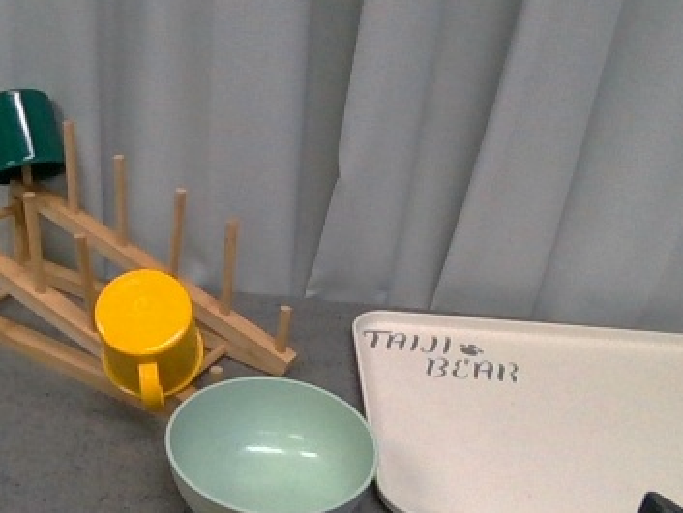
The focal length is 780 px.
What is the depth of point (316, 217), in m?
0.744
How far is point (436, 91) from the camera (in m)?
0.664
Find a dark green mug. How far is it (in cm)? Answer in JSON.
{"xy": [16, 130], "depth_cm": 68.9}
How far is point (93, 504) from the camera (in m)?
0.517
